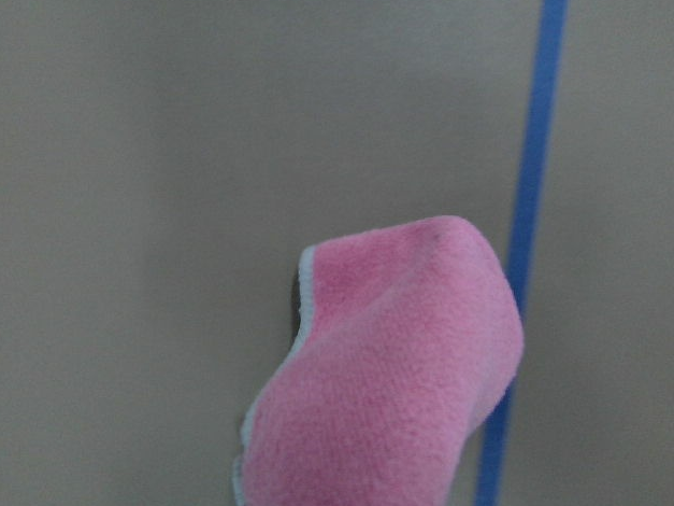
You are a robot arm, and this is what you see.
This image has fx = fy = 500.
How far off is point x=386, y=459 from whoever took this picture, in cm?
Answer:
It's about 12.8 cm away.
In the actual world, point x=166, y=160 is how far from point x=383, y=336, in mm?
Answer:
About 122 mm.
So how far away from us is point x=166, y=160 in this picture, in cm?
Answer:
The camera is 20.7 cm from point x=166, y=160.
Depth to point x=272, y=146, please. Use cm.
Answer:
Depth: 20.5 cm.
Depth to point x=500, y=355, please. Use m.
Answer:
That's 0.158 m.
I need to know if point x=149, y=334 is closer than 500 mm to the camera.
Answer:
Yes
